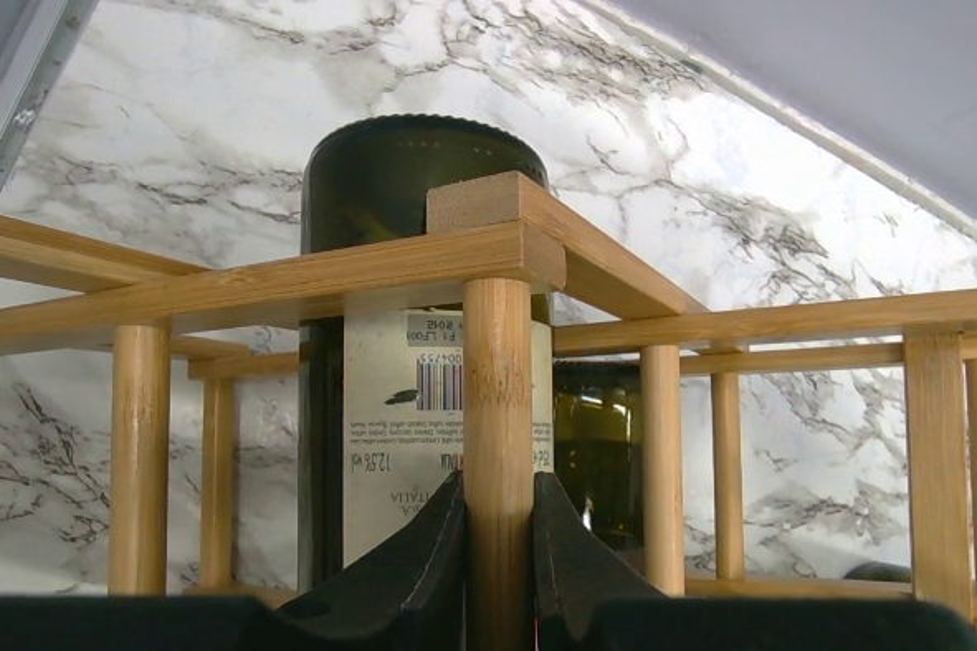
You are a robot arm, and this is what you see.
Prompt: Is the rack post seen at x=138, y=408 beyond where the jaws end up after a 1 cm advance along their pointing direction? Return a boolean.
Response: True

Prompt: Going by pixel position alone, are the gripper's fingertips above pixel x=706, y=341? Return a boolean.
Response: False

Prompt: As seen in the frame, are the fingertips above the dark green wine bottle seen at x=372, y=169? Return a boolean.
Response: False

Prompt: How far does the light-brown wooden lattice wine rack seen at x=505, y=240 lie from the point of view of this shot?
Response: 12.1 cm

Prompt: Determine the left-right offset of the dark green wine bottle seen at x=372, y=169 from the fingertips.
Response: 3.6 cm to the left

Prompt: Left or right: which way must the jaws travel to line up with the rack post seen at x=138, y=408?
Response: Left

